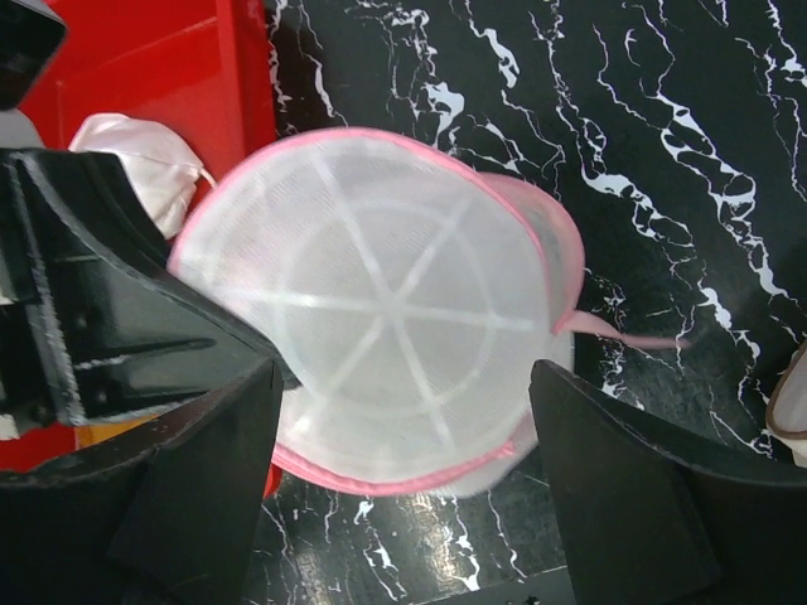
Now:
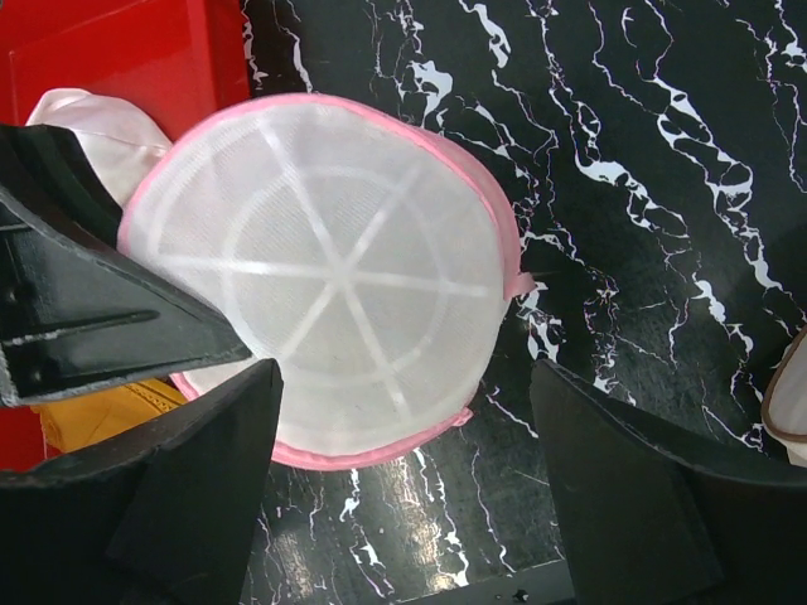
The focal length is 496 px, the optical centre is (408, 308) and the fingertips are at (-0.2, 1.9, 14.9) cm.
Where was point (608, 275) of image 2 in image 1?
[615, 283]
